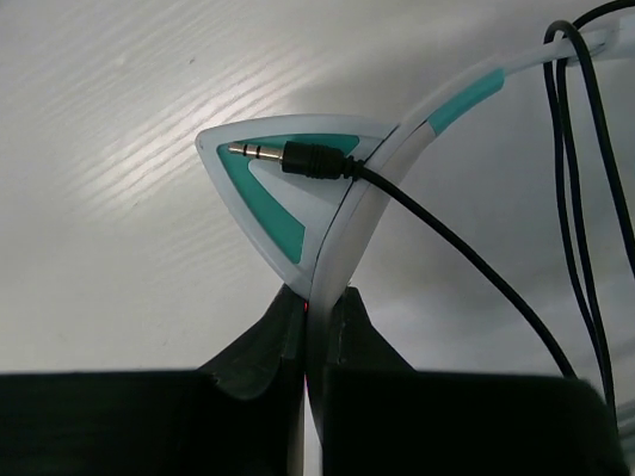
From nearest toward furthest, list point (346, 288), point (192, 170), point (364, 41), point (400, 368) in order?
point (400, 368) < point (346, 288) < point (364, 41) < point (192, 170)

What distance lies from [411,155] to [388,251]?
11.4 cm

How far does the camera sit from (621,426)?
25.8 cm

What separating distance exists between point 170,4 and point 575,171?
0.188 m

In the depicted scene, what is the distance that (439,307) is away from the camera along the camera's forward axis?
0.236 meters

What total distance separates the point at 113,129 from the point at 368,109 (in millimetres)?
114

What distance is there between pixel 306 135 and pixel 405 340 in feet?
0.513

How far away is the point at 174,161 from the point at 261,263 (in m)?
0.062

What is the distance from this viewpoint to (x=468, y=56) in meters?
0.194

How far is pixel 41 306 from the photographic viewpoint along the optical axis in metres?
0.249

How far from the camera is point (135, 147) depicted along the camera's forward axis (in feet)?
0.709

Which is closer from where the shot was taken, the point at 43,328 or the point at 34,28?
the point at 34,28

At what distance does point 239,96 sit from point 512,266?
152 mm

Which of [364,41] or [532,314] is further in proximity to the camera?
[532,314]

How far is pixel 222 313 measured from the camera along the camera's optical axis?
0.244m

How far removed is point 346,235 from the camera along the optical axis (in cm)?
12.0

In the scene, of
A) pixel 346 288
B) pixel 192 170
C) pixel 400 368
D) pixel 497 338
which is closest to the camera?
pixel 400 368

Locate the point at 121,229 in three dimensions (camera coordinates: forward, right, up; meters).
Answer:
(0.231, -0.095, 0.004)

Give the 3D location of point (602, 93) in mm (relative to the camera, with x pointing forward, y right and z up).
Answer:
(195, 123, 63)

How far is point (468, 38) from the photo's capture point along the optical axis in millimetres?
191

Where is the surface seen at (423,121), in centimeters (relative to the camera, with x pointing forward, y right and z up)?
(11.5, 2.6, 2.9)

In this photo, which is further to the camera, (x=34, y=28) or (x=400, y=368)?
(x=34, y=28)

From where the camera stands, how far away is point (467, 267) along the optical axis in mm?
228
